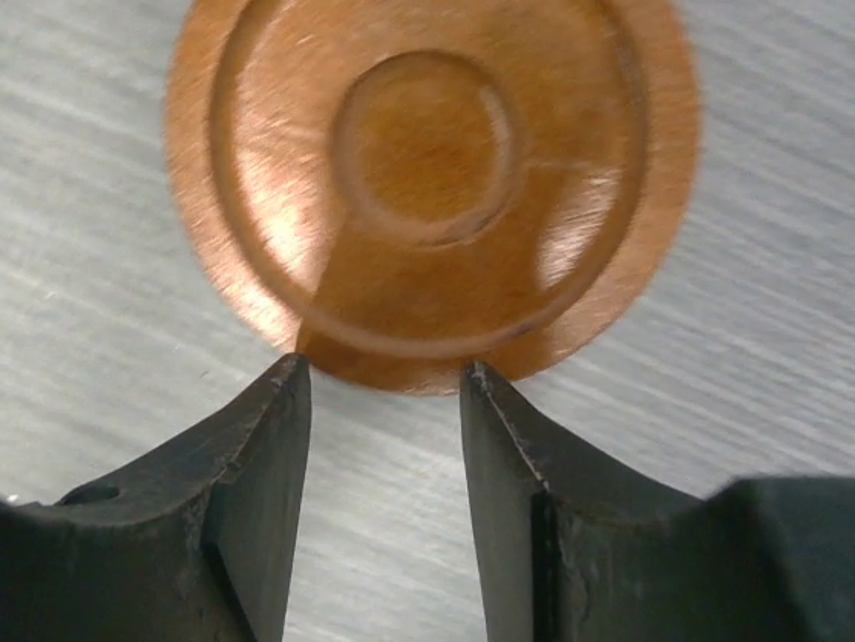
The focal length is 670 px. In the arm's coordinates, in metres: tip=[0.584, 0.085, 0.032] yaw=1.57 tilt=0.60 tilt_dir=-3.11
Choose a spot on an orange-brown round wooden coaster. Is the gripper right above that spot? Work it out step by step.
Orange-brown round wooden coaster: at (434, 98)
Spot straight below the gripper: (384, 363)
Error right in the image ~ 0.011 m
Error up in the image ~ 0.059 m
Image right, in the arm's axes = (cos(yaw), sin(yaw)) = (cos(1.57), sin(1.57)) = (0.001, 1.000)
Image up, in the arm's axes = (-sin(yaw), cos(yaw)) = (-1.000, 0.001)
Move = error right * image right + error up * image up = 0.011 * (0.001, 1.000) + 0.059 * (-1.000, 0.001) = (-0.059, 0.011) m
Goal = tip + move = (0.584, 0.085) + (-0.059, 0.011) = (0.525, 0.096) m
Length of the move = sqrt((-0.059)**2 + 0.011**2) = 0.060 m
Lined up (within 0.02 m)? 0.060 >= 0.02, so no
